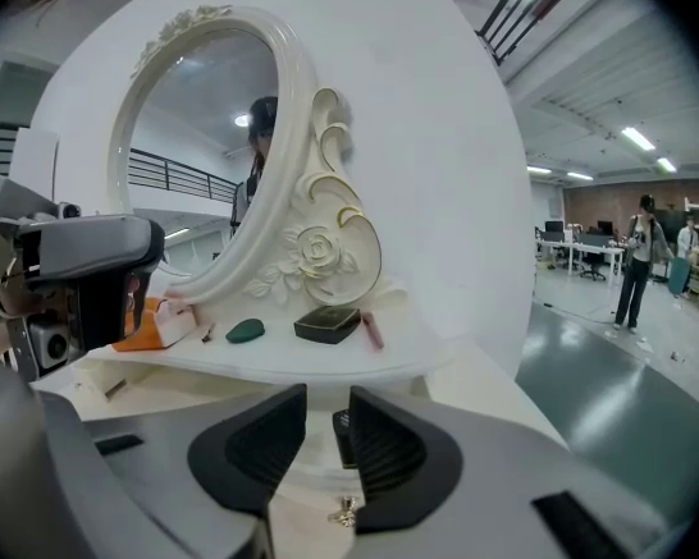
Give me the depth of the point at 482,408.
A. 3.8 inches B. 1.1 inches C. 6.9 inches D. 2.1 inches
C. 6.9 inches

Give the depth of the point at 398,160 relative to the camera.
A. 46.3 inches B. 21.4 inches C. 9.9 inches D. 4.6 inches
C. 9.9 inches

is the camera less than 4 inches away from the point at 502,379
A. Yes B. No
B. No

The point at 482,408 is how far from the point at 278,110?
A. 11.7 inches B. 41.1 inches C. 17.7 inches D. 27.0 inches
C. 17.7 inches

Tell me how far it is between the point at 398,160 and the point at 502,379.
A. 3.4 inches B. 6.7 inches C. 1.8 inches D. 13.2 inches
D. 13.2 inches

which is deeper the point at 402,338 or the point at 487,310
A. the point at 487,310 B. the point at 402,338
A. the point at 487,310

